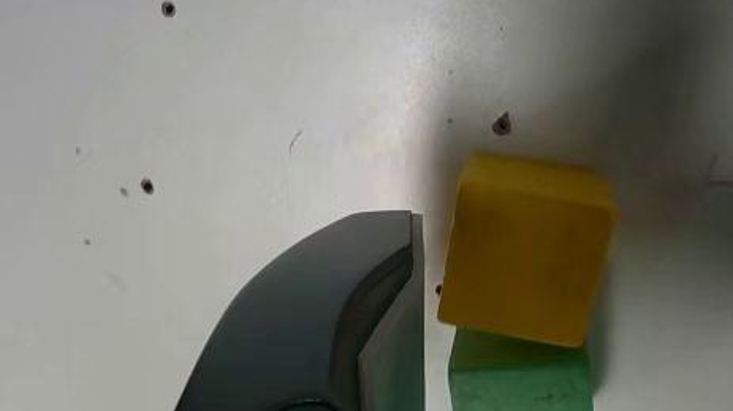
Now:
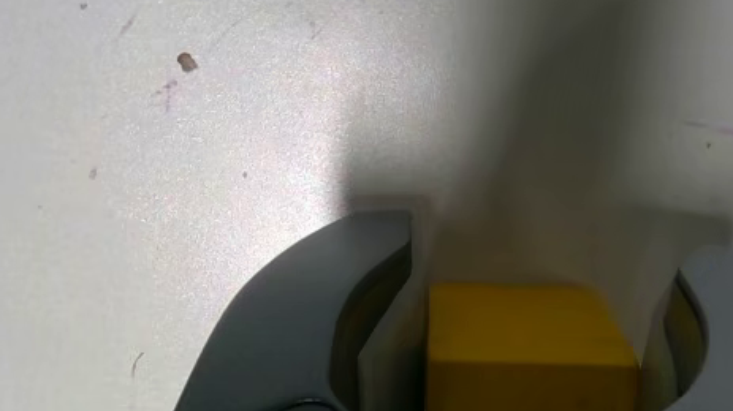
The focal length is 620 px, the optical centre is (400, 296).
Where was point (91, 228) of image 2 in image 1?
[279, 13]
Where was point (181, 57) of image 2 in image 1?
out of view
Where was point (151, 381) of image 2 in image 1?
[305, 157]
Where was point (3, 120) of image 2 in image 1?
out of view
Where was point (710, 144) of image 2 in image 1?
out of view
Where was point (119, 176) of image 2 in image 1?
out of view
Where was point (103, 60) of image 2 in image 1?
out of view
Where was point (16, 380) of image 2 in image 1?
[195, 147]
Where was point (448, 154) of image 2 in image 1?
out of view
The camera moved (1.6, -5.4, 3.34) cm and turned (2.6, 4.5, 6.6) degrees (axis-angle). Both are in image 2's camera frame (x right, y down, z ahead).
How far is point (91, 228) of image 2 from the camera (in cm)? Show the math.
Same point in image 1: (279, 13)
Lens distortion: small
Without the rotation = (279, 13) rotated by (-2.6, -4.5, -6.6) degrees = (200, 59)
Shift in y = 59 - 228 = -169 px
Pixels from centre = 59 - 296 = -237 px
Depth = (focal length * move down - pixels from centre * move ahead) / shift = (620 * (-5.4) - (-237) * 3.34) / (-169) = (-3348 - (-791.58)) / (-169) = -2556.42 / (-169) = 15.1 cm
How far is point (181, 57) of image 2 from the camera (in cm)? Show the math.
Same point in image 1: out of view, so can't triangulate
Depth ~ 13.4 cm
